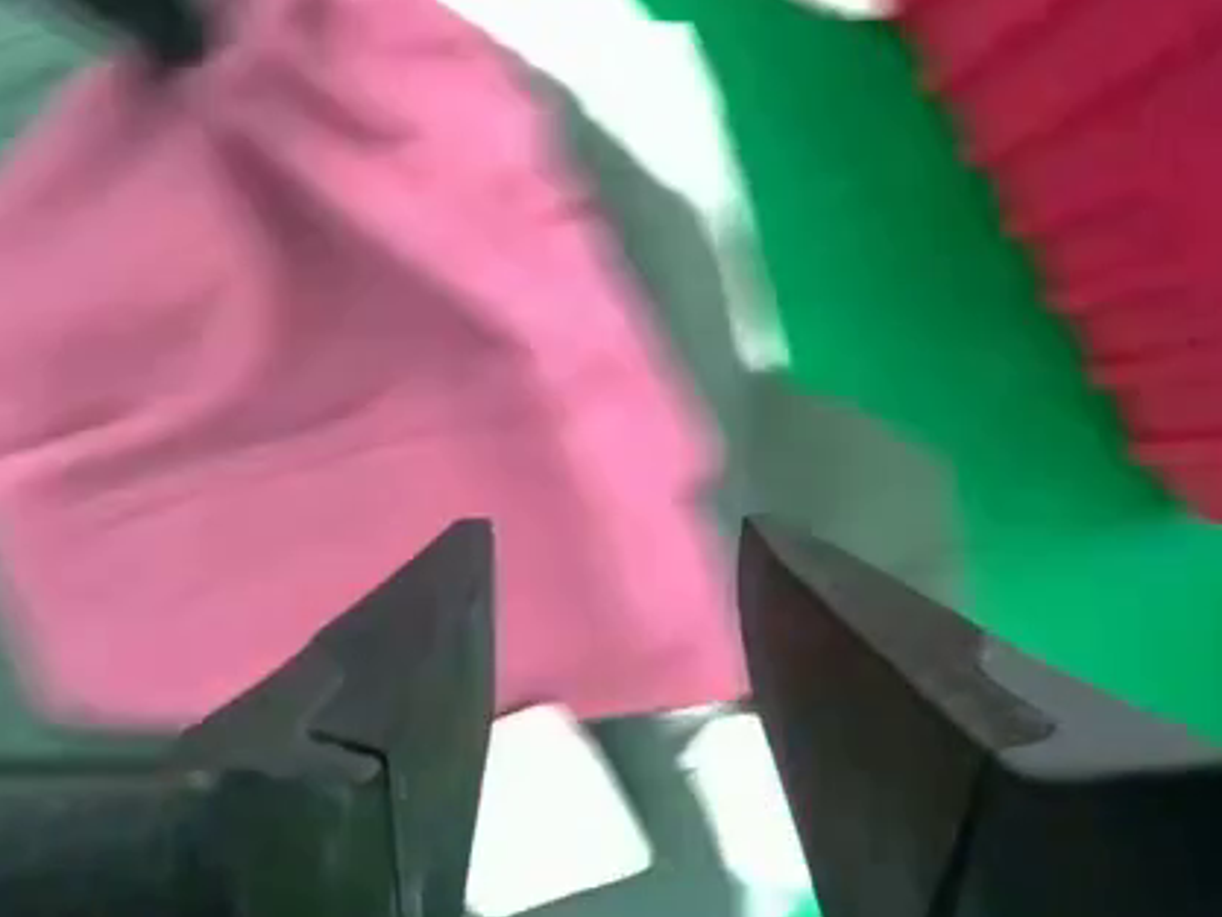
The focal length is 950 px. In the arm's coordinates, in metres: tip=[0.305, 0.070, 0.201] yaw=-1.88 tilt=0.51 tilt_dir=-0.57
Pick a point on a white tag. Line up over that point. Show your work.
White tag: at (561, 845)
Where the gripper would land: (465, 546)
Gap right in the image ≈ 0.011 m
Gap up in the image ≈ -0.061 m
Image right, in the arm's axes = (cos(yaw), sin(yaw)) = (cos(-1.88), sin(-1.88)) = (-0.304, -0.953)
Image up, in the arm's axes = (-sin(yaw), cos(yaw)) = (0.953, -0.304)
Move = gap right × image right + gap up × image up = 0.011 × (-0.304, -0.953) + (-0.061) × (0.953, -0.304) = (-0.061, 0.008) m
New position = tip + move = (0.305, 0.070) + (-0.061, 0.008) = (0.244, 0.078) m
Length of the move = √((-0.061)² + 0.008²) = 0.062 m
Already lined up (within 0.02 m)? 0.062 ≥ 0.02, so no
